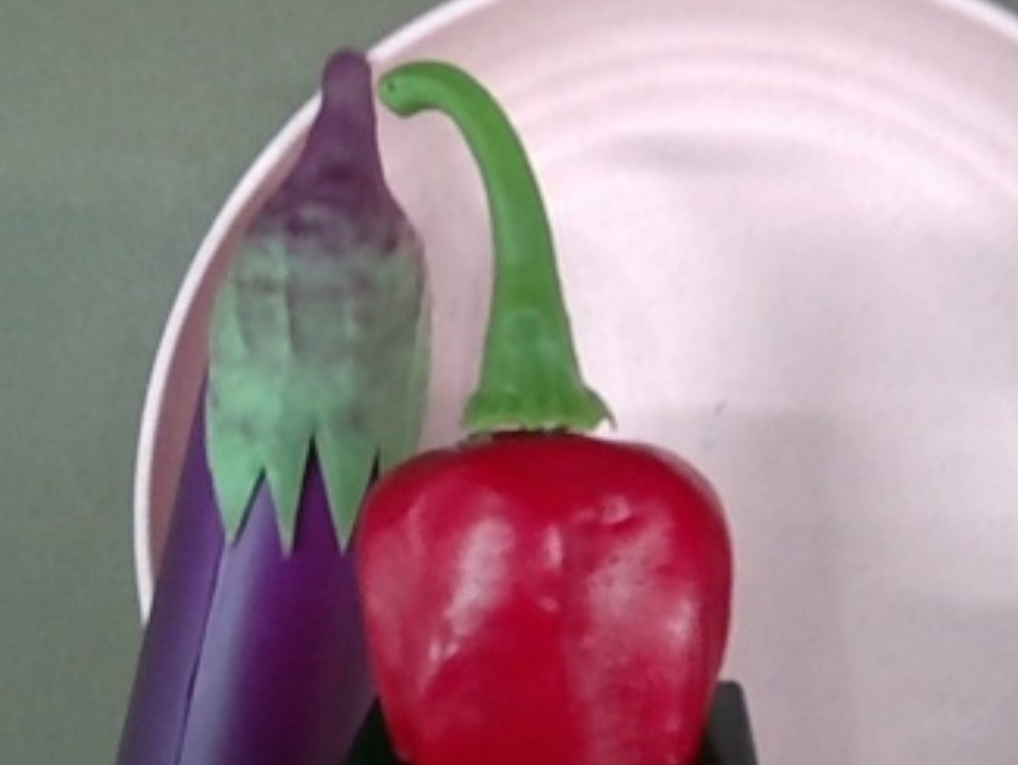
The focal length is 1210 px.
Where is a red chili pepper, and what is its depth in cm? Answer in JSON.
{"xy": [541, 560], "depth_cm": 12.3}
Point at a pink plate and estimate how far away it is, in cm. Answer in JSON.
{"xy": [894, 270], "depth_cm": 21.6}
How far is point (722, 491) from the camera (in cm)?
22.2
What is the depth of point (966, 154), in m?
0.207
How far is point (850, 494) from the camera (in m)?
0.218
